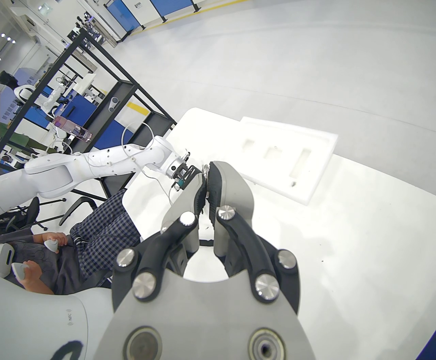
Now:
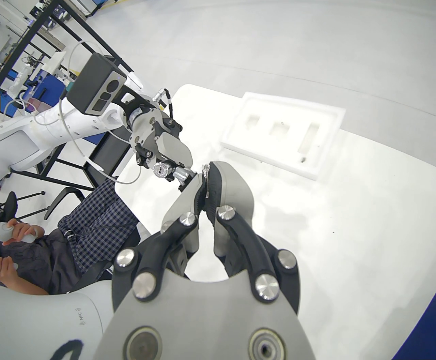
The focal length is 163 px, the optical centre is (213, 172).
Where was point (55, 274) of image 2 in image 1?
[60, 277]
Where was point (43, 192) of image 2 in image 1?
[64, 199]
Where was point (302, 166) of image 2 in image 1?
[292, 191]
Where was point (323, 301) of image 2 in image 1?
[307, 334]
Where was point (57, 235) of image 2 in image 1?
[68, 241]
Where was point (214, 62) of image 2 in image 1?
[227, 85]
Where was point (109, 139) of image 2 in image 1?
hidden
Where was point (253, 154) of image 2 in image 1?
[247, 176]
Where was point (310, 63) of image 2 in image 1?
[320, 86]
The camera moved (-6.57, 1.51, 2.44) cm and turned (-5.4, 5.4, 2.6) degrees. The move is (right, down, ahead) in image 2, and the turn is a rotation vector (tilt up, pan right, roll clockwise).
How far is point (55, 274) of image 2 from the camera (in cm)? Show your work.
Same point in image 1: (60, 277)
Lens distortion: too large to triangulate
Depth ≈ 63.5 cm
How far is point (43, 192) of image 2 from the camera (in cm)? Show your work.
Same point in image 1: (64, 199)
Lens distortion: too large to triangulate
Depth ≈ 219.6 cm
